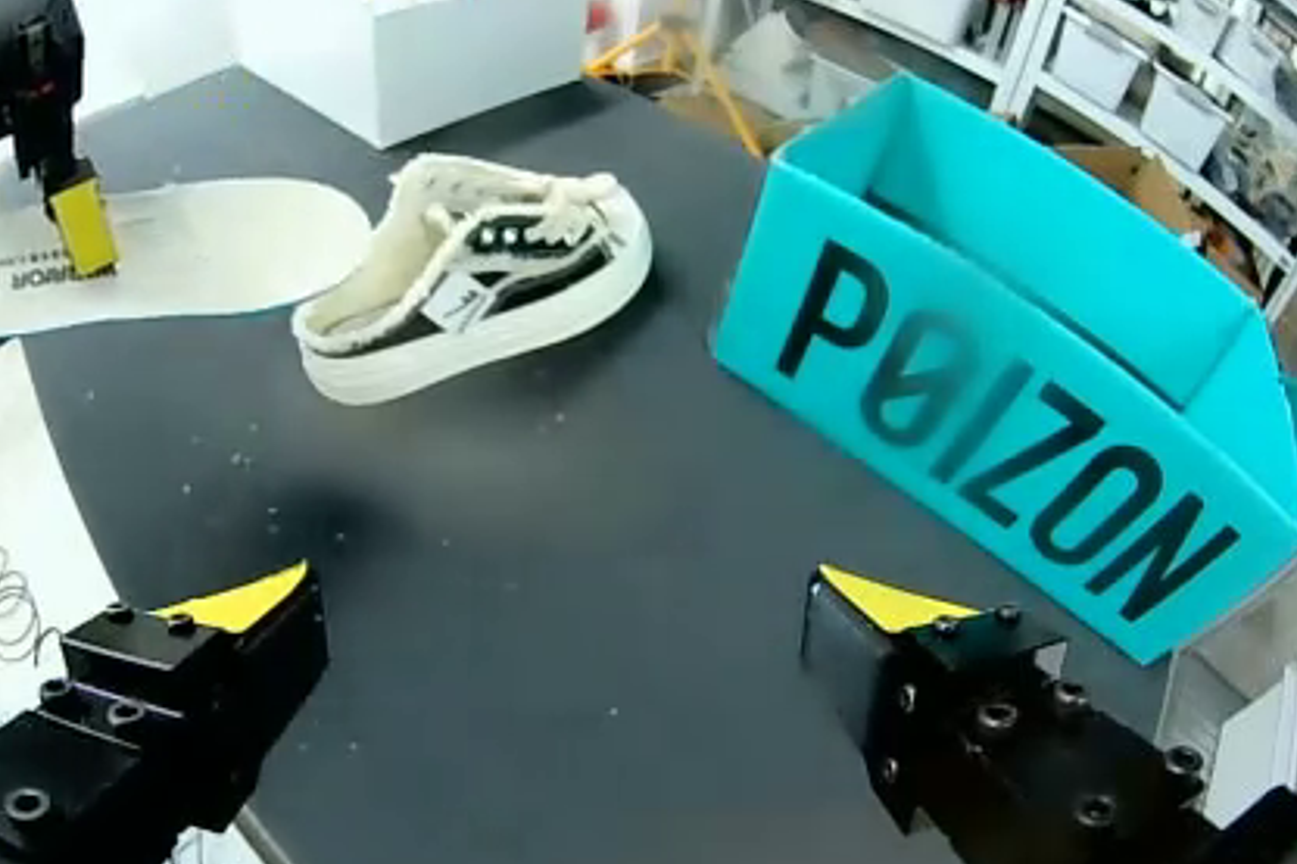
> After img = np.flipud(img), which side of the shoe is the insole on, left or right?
left
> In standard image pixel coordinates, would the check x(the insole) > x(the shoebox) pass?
no
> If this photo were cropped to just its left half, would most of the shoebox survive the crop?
no
